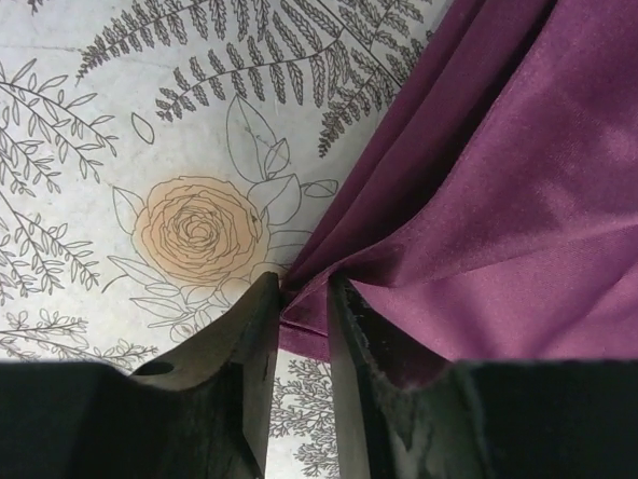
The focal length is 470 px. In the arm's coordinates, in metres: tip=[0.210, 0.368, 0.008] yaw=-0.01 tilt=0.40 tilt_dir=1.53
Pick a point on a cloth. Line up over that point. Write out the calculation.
Cloth: pixel (574, 251)
Spot straight below the gripper: (302, 280)
Gap right in the image ≈ 0.087 m
Gap up in the image ≈ 0.009 m
Image right, in the arm's axes = (cos(yaw), sin(yaw)) = (cos(-0.01), sin(-0.01)) = (1.000, -0.010)
Image up, in the arm's axes = (-sin(yaw), cos(yaw)) = (0.010, 1.000)
Move = gap right × image right + gap up × image up = 0.087 × (1.000, -0.010) + 0.009 × (0.010, 1.000) = (0.087, 0.008) m
Target = tip + move = (0.210, 0.368) + (0.087, 0.008) = (0.297, 0.376) m
Length of the move = √(0.087² + 0.008²) = 0.087 m
Lined up already (within 0.02 m)? 0.087 ≥ 0.02, so no
